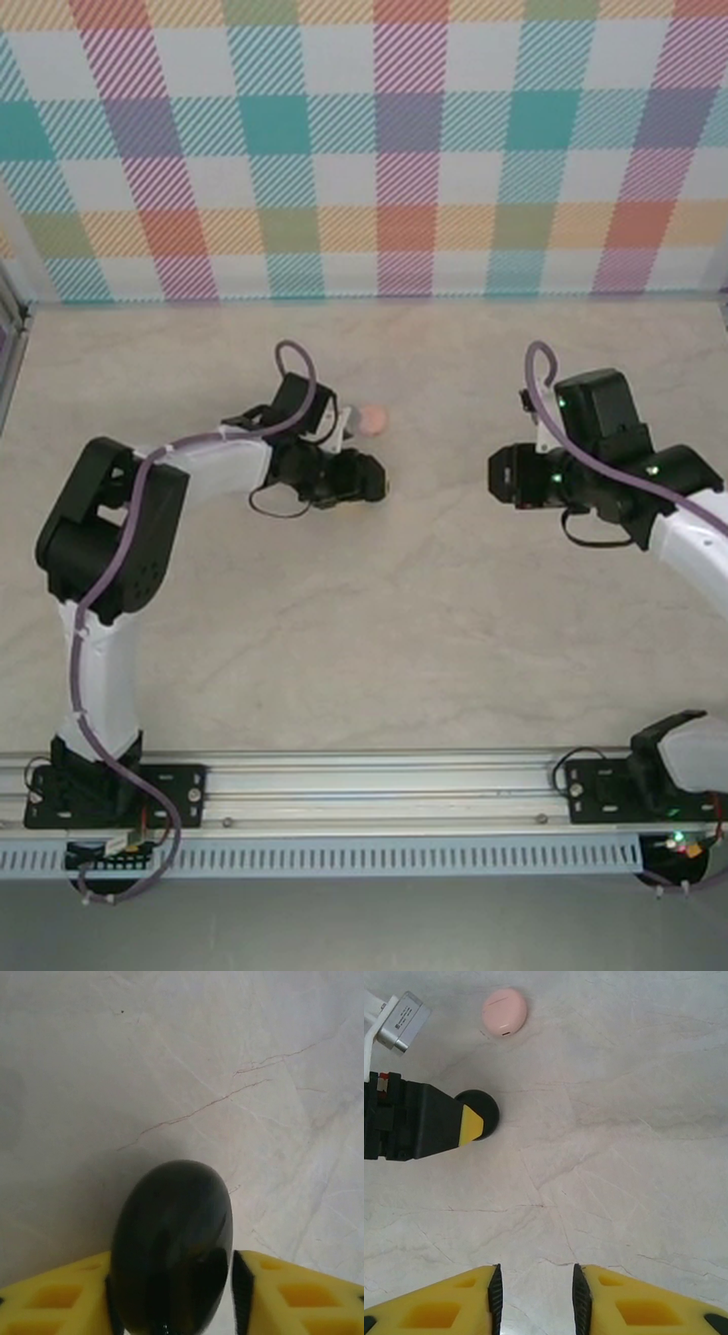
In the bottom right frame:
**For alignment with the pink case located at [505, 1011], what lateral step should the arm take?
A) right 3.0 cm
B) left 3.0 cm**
B)

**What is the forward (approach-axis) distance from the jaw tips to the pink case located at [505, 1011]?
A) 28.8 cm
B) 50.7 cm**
A)

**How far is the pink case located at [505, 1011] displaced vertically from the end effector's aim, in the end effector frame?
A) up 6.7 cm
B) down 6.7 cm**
A)

